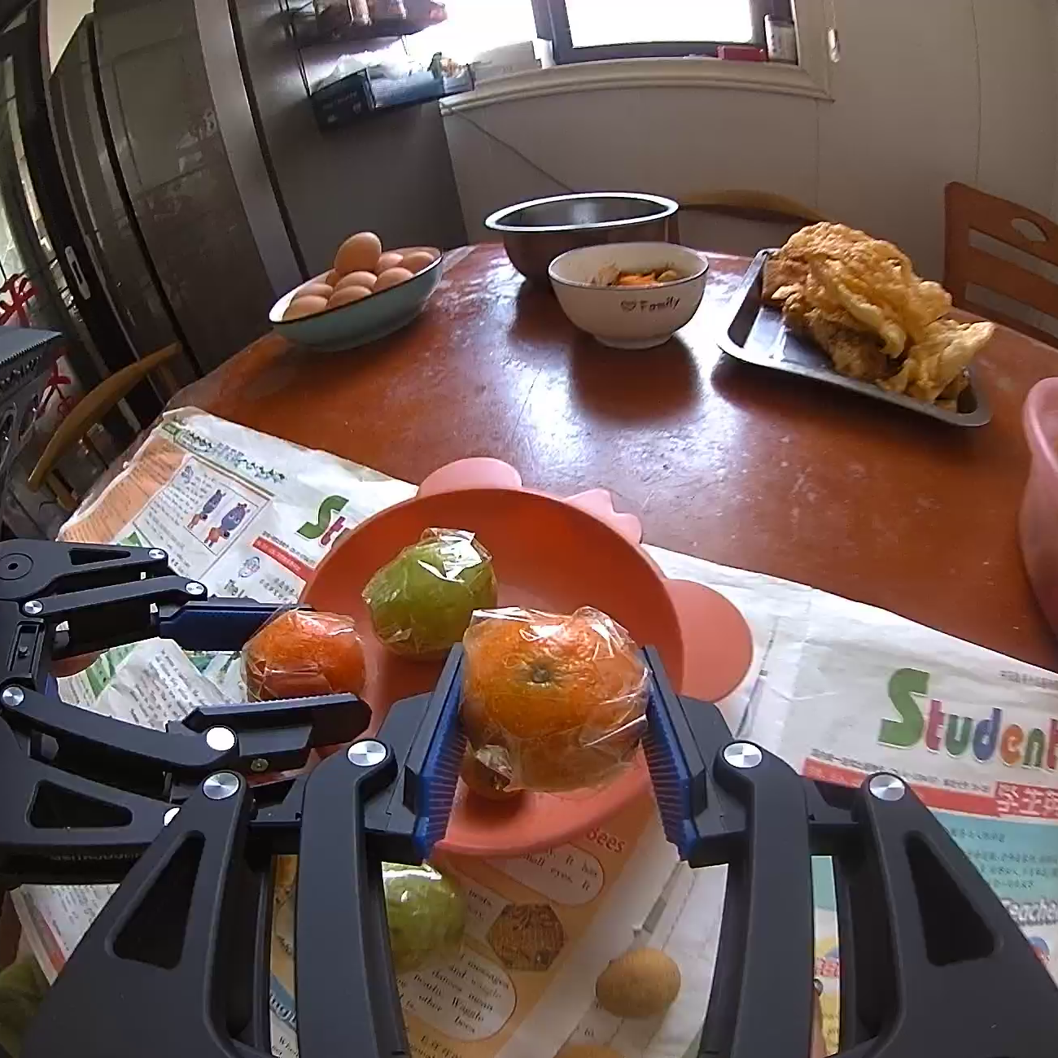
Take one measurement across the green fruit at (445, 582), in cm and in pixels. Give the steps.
Actual span ≈ 4.9 cm
Endpoints: (380, 638), (485, 549)
Apparent span = sqrt((485 - 380)^2 + (638 - 549)^2) = 138 px
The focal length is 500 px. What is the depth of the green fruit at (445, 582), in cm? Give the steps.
Distance = focal length * actual span / apparent span = 500 * 4.9 / 138 = 17.8 cm
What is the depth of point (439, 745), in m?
0.083
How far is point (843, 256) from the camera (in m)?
0.260
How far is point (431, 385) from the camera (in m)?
0.340
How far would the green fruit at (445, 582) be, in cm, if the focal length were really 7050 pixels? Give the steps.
Distance = focal length * actual span / apparent span = 7050 * 4.9 / 138 = 250.3 cm
